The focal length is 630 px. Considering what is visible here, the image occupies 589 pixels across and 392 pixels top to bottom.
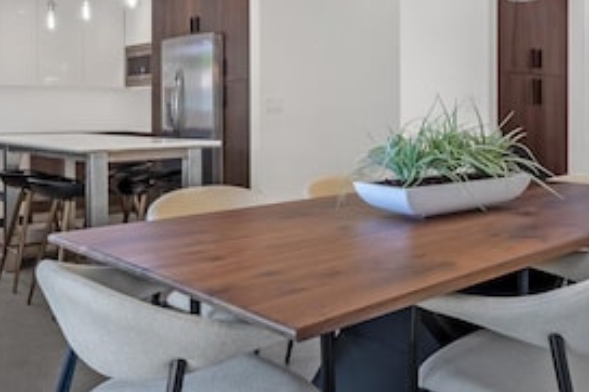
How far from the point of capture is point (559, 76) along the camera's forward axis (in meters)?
4.67

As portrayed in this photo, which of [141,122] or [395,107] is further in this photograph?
[141,122]

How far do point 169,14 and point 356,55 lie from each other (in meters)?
1.95

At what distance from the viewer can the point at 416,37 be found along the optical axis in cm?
445

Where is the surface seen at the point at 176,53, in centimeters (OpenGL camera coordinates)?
(-111, 139, -604)

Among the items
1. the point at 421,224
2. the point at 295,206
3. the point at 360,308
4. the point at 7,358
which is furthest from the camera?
the point at 7,358

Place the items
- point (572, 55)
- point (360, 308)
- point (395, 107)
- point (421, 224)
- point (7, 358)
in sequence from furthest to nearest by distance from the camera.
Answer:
point (395, 107)
point (572, 55)
point (7, 358)
point (421, 224)
point (360, 308)

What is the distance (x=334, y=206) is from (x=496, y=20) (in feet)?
8.31

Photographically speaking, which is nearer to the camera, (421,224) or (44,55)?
(421,224)

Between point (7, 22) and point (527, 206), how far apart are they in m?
5.75

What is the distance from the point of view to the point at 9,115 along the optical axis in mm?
6732

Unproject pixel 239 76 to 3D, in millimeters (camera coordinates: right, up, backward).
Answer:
(-455, 1036, -5355)

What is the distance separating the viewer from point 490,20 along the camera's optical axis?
403 centimetres

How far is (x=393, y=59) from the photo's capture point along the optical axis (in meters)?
6.05

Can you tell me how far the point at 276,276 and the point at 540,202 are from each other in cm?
132

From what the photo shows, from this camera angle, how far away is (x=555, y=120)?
15.3 ft

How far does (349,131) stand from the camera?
5821mm

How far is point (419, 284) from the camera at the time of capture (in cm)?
124

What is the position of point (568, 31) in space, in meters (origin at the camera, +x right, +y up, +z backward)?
(2.16, 1.29, -4.65)

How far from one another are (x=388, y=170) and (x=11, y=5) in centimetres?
553

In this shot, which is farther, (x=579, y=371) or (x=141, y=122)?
(x=141, y=122)

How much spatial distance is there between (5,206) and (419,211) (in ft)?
11.3

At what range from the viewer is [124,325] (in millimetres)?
1214
